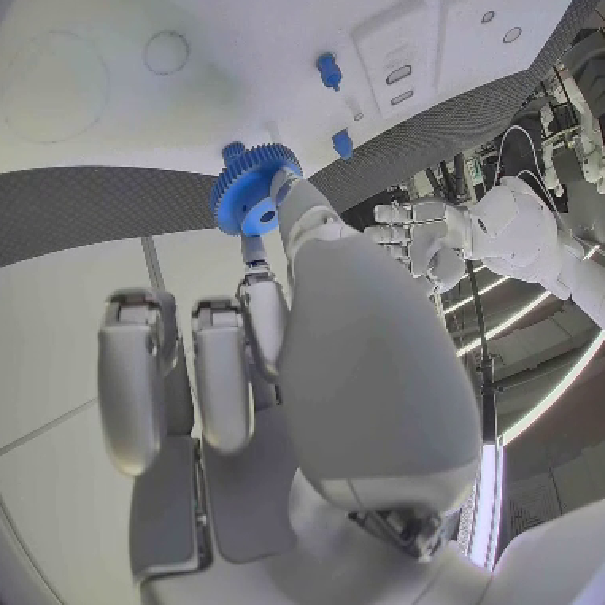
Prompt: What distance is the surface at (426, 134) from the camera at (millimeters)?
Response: Looks like 283 mm.

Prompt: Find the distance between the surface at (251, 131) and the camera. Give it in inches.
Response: Maybe 6.2 in.

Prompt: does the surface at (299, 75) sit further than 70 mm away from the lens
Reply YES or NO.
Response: YES

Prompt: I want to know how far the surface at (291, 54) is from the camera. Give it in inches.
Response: It's about 3.8 in away.

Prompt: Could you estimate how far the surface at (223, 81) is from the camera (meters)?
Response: 0.099 m.

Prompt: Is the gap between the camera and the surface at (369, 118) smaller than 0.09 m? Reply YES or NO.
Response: NO

